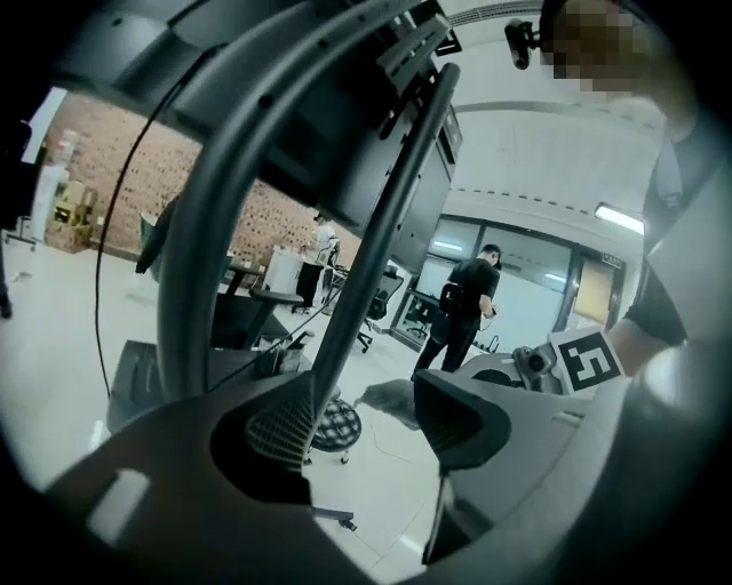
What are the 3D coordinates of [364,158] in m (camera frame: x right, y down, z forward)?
(-0.002, -0.245, 0.273)

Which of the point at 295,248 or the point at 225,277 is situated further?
the point at 295,248

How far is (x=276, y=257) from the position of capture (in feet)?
8.699

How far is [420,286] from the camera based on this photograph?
3.363m

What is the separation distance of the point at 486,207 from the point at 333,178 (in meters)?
3.280

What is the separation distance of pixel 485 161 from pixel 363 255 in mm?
2763

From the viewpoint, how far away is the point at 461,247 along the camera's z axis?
9.753 feet

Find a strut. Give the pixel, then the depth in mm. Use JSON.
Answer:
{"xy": [376, 227], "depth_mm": 244}

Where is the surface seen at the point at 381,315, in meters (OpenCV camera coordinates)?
(0.211, 0.341, 2.269)

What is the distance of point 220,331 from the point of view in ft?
2.007

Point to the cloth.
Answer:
[389, 400]

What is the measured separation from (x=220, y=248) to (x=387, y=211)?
213 millimetres

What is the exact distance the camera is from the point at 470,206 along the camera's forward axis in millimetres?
2641

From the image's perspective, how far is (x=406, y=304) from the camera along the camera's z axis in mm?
3474

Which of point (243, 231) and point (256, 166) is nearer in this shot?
point (256, 166)

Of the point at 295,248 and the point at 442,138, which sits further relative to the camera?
the point at 295,248

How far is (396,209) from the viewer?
0.240 m

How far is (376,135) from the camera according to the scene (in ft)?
0.884

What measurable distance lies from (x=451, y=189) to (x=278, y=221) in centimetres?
314.5
